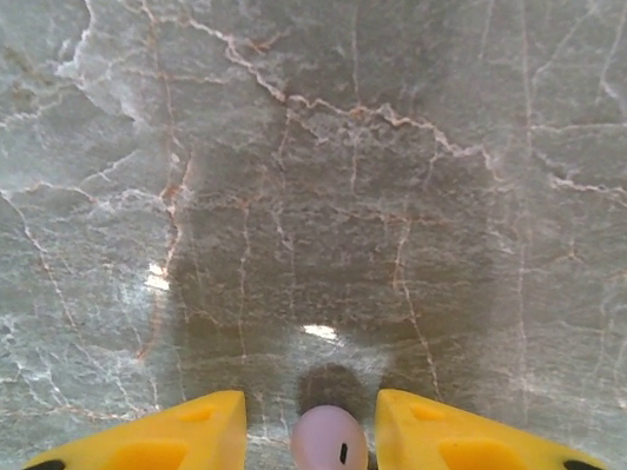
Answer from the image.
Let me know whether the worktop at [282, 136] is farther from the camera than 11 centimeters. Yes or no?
No
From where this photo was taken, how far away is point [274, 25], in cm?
6.4 centimeters
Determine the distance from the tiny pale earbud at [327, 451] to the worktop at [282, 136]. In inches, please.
2.3 inches
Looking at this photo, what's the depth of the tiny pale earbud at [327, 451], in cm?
8.5 centimeters
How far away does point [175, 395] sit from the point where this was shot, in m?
0.093 meters
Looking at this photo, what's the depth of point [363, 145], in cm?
7.1 centimeters
